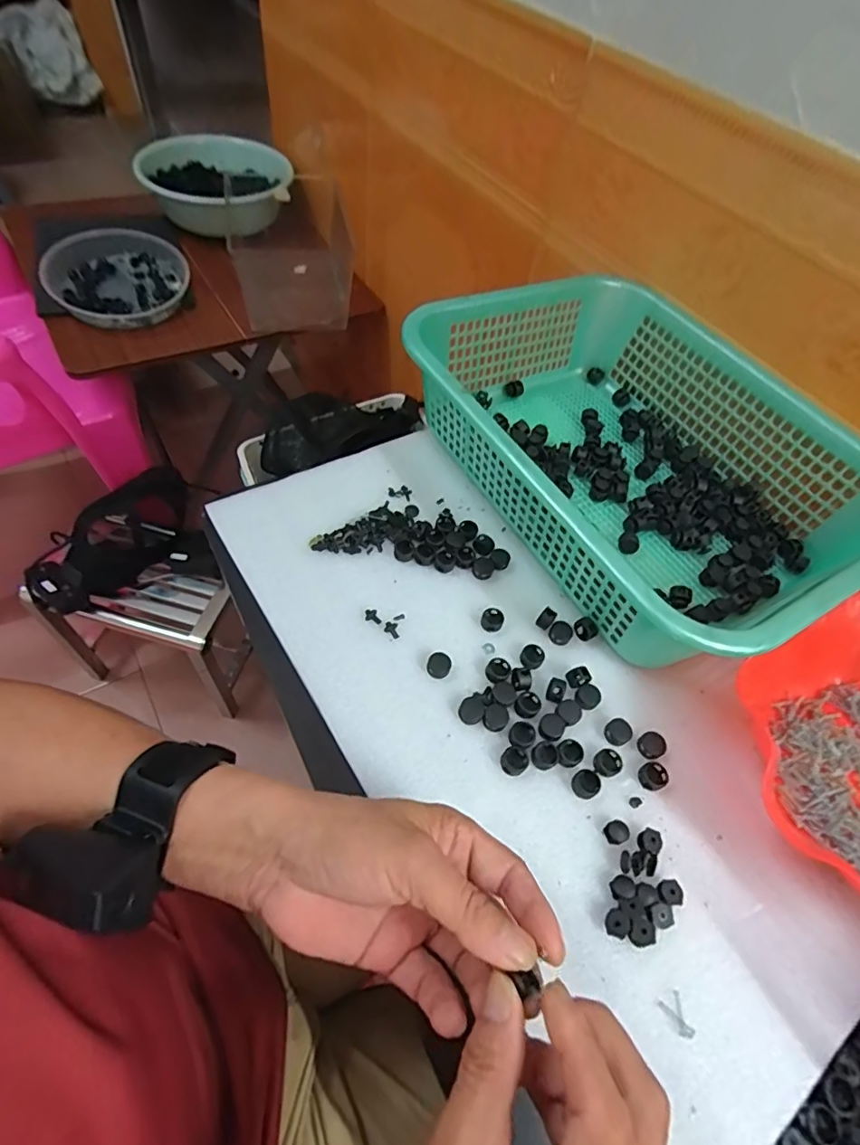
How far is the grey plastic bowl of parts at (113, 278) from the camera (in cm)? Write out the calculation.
Edge pixels: (37, 276), (190, 276)
Real size ≈ 26.5 cm
Apparent size = 190 - 37 = 153 px
Focal length ≈ 540 px
Distance = focal length * real size / apparent size = 540 * 26.5 / 153 = 93.5 cm
